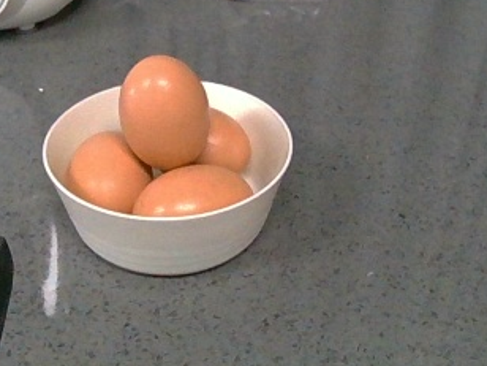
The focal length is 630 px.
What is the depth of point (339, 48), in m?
0.509
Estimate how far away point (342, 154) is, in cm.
37.8
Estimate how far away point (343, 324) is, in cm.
26.7
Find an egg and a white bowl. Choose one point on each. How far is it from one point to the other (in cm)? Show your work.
Egg: pixel (162, 95), depth ≈ 28.3 cm
White bowl: pixel (141, 244), depth ≈ 27.1 cm
Offset across the image ≈ 6.5 cm
Depth offset = 28.3 − 27.1 = 1.2 cm
Total distance = √(offset across the image² + depth offset²) = √(6.5² + 1.2²) = 6.6 cm
